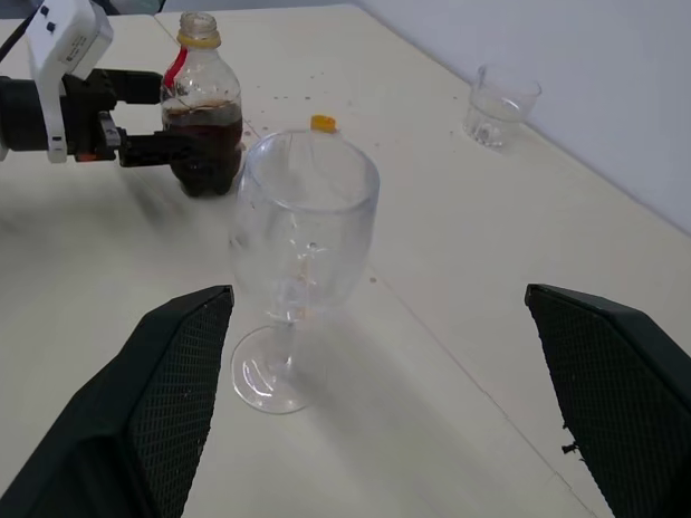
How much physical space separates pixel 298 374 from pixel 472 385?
131 millimetres

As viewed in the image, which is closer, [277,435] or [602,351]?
[602,351]

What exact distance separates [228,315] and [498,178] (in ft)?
1.62

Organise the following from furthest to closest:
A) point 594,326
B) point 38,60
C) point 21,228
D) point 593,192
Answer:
point 593,192
point 21,228
point 38,60
point 594,326

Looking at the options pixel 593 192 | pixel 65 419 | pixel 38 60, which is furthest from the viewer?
pixel 593 192

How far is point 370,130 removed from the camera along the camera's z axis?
0.54m

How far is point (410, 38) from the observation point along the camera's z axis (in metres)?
0.76

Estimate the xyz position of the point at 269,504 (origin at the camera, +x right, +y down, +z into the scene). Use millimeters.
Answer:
(-44, 141, 251)

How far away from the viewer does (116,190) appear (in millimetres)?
378

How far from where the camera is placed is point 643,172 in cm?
55.9

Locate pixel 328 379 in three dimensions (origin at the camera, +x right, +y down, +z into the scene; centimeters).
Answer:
(-1.2, 8.4, 31.0)

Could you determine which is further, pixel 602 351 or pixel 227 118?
pixel 227 118

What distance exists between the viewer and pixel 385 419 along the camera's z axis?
0.30 metres

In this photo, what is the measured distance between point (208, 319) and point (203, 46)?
0.31 metres

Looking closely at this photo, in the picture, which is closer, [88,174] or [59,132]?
[59,132]

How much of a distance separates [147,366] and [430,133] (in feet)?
1.81

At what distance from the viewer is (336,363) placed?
319 mm

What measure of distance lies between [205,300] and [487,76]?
61.1 centimetres

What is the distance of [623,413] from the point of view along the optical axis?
71mm

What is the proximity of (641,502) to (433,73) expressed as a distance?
720mm

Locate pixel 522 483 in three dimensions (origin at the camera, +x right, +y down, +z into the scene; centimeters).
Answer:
(11.6, 14.7, 28.9)

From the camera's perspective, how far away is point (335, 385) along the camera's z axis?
0.31 m

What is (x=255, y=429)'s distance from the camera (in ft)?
0.91
